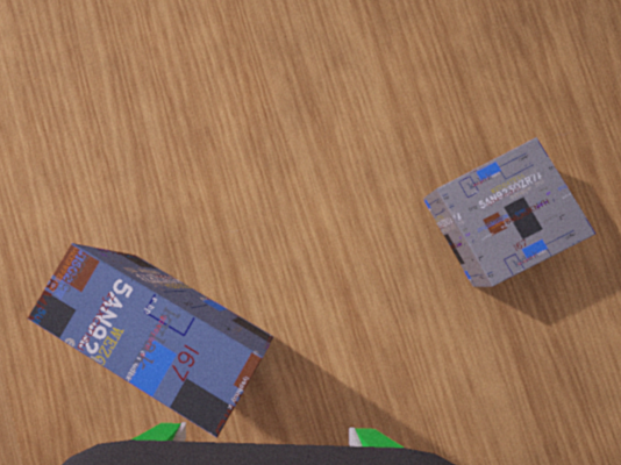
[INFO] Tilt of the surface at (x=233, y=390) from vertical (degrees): 90 deg
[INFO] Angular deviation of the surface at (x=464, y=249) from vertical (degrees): 1 deg
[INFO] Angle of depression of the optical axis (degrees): 82 deg
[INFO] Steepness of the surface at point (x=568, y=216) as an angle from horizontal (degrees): 0 deg
